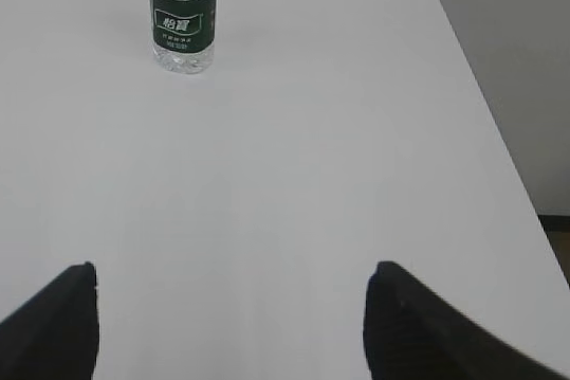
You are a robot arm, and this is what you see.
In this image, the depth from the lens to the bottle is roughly 18 inches.
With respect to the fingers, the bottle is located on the left.
